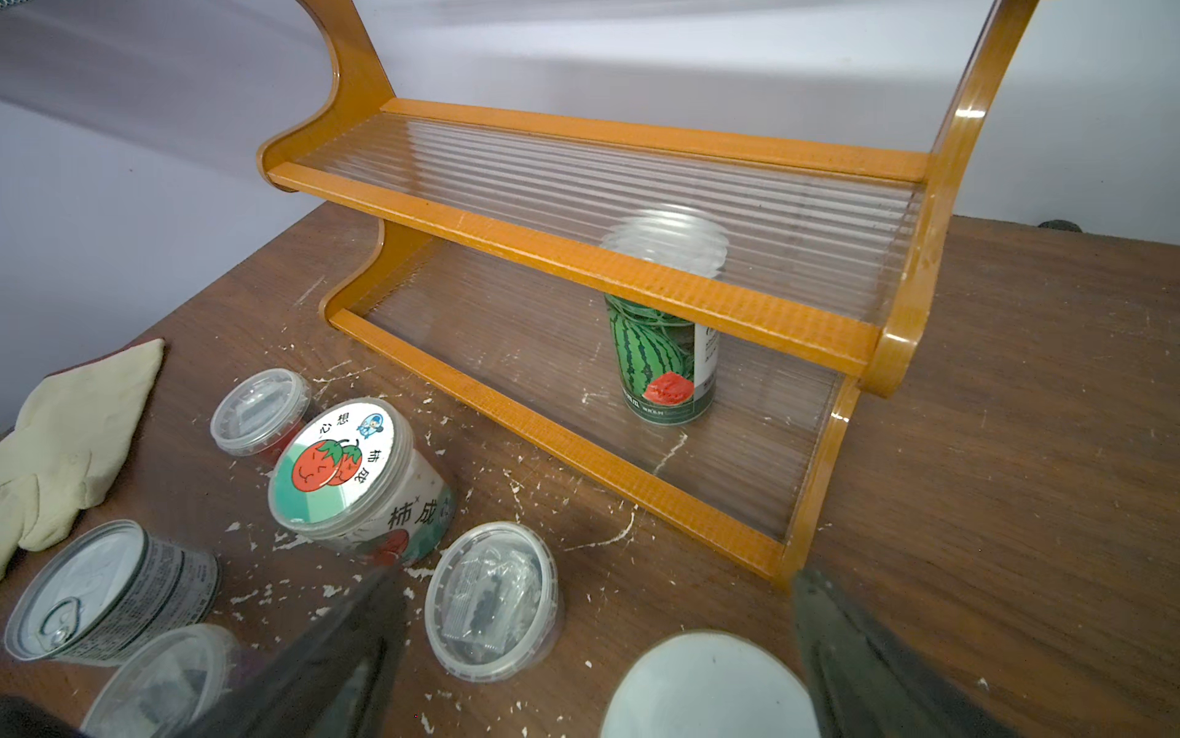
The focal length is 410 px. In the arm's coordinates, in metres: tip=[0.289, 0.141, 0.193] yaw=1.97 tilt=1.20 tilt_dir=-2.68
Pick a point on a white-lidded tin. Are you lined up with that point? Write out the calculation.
White-lidded tin: at (708, 690)
Where the gripper would land if lowered straight down: (630, 658)
Gap right in the image: about 0.027 m
Gap up in the image: about -0.009 m
Image right, in the arm's axes = (cos(yaw), sin(yaw)) = (cos(1.97), sin(1.97)) = (-0.389, 0.921)
Image up, in the arm's axes = (-sin(yaw), cos(yaw)) = (-0.921, -0.389)
Move = gap right * image right + gap up * image up = 0.027 * (-0.389, 0.921) + (-0.009) * (-0.921, -0.389) = (-0.002, 0.028) m
Target = tip + move = (0.289, 0.141) + (-0.002, 0.028) = (0.287, 0.169) m
Distance to move = sqrt((-0.002)^2 + 0.028^2) = 0.028 m
Lined up (within 0.02 m)? 0.028 >= 0.02, so no
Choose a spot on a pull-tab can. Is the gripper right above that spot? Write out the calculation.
Pull-tab can: at (109, 594)
Where the gripper would land if lowered straight down: (630, 658)
Gap right in the image: about -0.317 m
Gap up in the image: about 0.038 m
Image right, in the arm's axes = (cos(yaw), sin(yaw)) = (cos(1.97), sin(1.97)) = (-0.389, 0.921)
Image up, in the arm's axes = (-sin(yaw), cos(yaw)) = (-0.921, -0.389)
Move = gap right * image right + gap up * image up = -0.317 * (-0.389, 0.921) + 0.038 * (-0.921, -0.389) = (0.088, -0.307) m
Target = tip + move = (0.289, 0.141) + (0.088, -0.307) = (0.377, -0.166) m
Distance to move = sqrt(0.088^2 + (-0.307)^2) = 0.319 m
Lined up (within 0.02 m)? 0.319 >= 0.02, so no
